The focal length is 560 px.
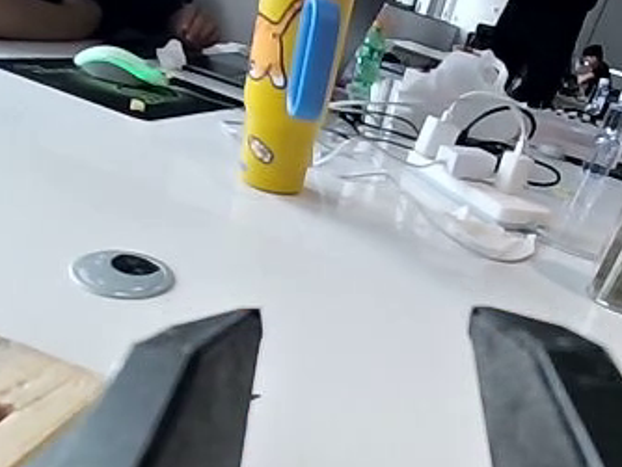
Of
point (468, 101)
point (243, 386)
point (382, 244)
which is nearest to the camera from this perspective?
point (243, 386)

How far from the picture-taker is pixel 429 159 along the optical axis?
776 millimetres

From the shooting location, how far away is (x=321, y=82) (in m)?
0.51

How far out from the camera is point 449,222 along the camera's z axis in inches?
24.34

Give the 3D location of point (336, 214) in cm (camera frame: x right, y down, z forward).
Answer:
(2.6, -1.8, 57.4)

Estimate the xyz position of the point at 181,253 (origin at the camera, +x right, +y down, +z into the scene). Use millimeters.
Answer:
(-92, 15, 411)

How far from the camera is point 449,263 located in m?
0.53

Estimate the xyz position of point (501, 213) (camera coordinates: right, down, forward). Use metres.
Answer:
(0.223, -0.024, 0.654)

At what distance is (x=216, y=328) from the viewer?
0.276 feet

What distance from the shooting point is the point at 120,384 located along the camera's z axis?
0.07 meters

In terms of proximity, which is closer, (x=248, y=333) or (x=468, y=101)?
(x=248, y=333)

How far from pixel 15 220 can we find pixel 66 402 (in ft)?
0.74

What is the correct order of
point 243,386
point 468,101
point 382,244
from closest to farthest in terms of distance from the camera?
1. point 243,386
2. point 382,244
3. point 468,101

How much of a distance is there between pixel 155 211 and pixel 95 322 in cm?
17.6

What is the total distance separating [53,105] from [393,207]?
0.40 m

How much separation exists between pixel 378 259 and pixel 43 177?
281 millimetres

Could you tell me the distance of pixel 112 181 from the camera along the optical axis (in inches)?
19.99

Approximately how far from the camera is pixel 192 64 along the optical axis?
1.11 meters

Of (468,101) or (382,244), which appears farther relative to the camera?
(468,101)

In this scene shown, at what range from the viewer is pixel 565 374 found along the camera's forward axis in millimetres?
67

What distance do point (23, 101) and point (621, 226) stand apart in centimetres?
63.2

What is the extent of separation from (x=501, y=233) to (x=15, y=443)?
0.54 metres

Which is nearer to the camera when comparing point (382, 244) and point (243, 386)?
point (243, 386)
